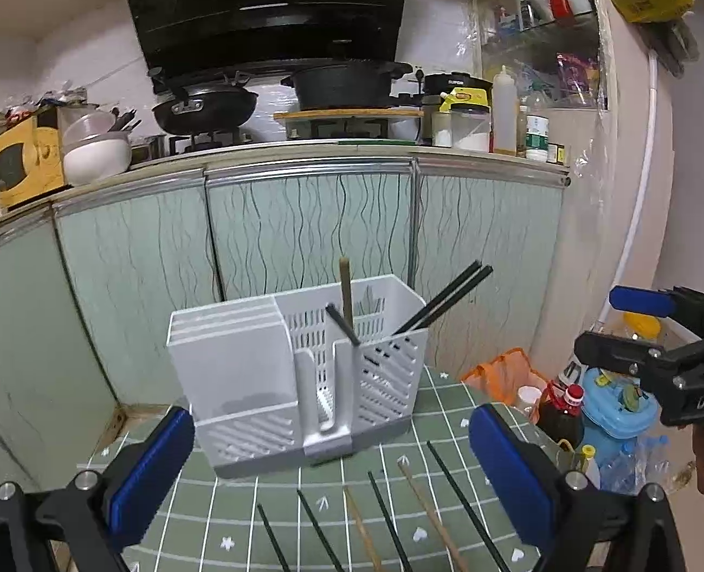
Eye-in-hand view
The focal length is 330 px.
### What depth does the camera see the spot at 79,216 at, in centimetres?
The camera is 61 centimetres from the spot at 79,216.

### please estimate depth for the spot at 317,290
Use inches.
Around 14 inches.

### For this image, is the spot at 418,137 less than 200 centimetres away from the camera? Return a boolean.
True

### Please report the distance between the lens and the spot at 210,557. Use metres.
Around 0.22 metres.

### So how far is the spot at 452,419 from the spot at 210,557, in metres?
About 0.34 metres.

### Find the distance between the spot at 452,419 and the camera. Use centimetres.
Estimated at 41 centimetres.

